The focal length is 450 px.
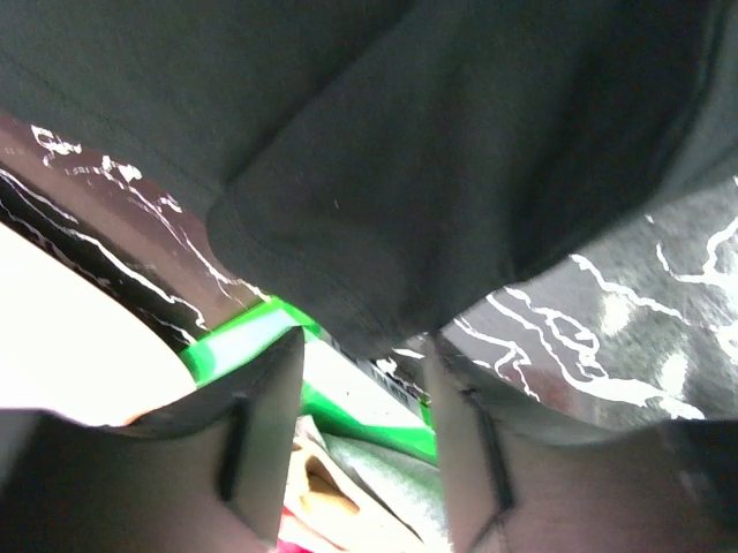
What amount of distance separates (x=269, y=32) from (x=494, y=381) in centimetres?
10.4

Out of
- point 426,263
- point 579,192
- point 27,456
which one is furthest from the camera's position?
point 426,263

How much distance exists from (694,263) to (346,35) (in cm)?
11.3

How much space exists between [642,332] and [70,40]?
203 mm

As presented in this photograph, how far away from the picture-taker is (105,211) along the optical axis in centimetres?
21.5

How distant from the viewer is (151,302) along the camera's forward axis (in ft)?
0.884

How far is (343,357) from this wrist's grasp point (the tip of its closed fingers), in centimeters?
5.9

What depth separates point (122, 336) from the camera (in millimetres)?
269

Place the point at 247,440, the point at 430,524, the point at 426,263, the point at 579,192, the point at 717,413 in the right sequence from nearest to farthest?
the point at 247,440 → the point at 579,192 → the point at 426,263 → the point at 717,413 → the point at 430,524

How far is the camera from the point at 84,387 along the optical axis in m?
0.313

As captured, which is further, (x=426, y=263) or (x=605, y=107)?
(x=426, y=263)

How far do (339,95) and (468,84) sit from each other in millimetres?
34

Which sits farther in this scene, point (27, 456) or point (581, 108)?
point (581, 108)

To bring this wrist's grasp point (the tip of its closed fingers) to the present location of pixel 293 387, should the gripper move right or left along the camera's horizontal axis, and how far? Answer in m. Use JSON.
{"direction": "left", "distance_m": 0.020}

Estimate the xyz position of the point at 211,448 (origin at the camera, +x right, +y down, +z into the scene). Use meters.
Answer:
(-0.022, 0.023, 0.062)

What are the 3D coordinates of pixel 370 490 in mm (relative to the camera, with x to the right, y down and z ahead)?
(0, 118, 252)

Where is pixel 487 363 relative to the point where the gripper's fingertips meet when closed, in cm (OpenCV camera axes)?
(5.2, 1.6, 4.4)

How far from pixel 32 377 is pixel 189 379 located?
0.116m

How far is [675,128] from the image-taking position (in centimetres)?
9.0

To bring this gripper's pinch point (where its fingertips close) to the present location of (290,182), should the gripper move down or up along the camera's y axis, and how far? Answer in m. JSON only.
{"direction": "up", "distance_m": 0.049}

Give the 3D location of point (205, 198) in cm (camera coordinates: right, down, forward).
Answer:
(-6.3, -3.1, 17.0)

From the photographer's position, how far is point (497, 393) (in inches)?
3.54

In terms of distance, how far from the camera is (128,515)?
4.8 cm

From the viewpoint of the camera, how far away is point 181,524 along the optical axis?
60 millimetres

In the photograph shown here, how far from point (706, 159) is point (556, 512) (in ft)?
0.264

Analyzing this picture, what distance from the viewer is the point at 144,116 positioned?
0.147 meters
